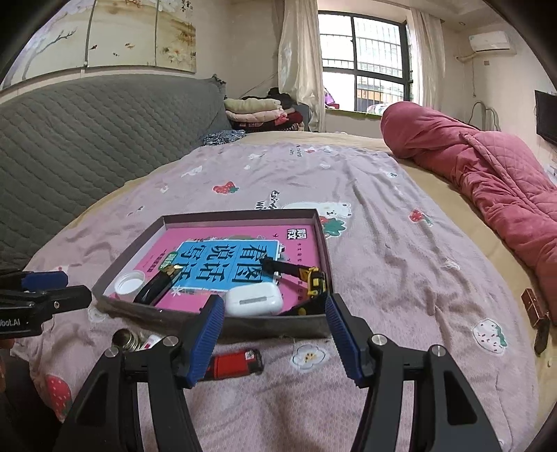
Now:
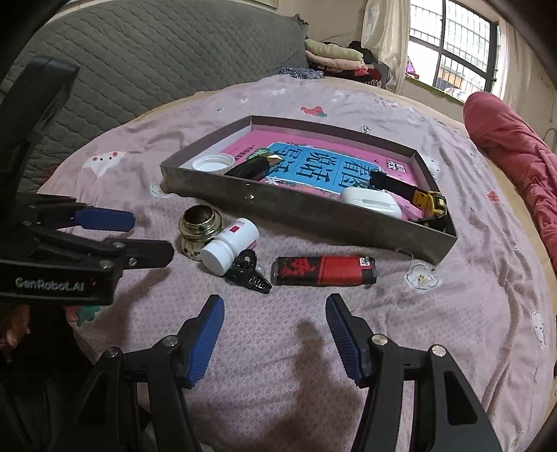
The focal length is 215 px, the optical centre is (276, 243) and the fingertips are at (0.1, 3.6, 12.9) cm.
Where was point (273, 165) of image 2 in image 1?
[176, 275]
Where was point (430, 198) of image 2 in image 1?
[309, 277]
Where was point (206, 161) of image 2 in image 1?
[126, 279]
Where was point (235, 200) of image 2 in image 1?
[147, 319]
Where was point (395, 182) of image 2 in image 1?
[282, 264]
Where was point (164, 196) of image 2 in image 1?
[98, 320]
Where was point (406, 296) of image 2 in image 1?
[291, 377]
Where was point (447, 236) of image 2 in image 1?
[322, 316]
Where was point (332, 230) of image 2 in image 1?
[222, 332]
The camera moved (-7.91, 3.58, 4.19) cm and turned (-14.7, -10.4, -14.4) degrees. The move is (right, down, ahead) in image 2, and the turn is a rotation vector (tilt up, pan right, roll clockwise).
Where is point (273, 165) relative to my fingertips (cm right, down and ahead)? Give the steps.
Same point in image 1: (176, 275)
Lens distortion: too large to triangulate
Estimated depth: about 23.2 cm
Right of the camera: about -0.3 cm
Down from the camera: about -8.8 cm
From the fingertips = (right, down, depth) - fingertips = (-0.3, -8.8, 23.2) - (0.1, 3.6, 12.9) = (-0.4, -12.4, 10.3) cm
Between the fingers? no
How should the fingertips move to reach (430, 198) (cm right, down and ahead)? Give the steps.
Same point in image 1: (309, 277)
Lens distortion: too large to triangulate
Estimated depth: about 15.8 cm
Right of the camera: about 14.4 cm
Down from the camera: about -4.2 cm
From the fingertips = (right, down, depth) - fingertips = (14.4, -4.2, 15.8) - (0.1, 3.6, 12.9) = (14.3, -7.8, 2.9) cm
Between the fingers? no
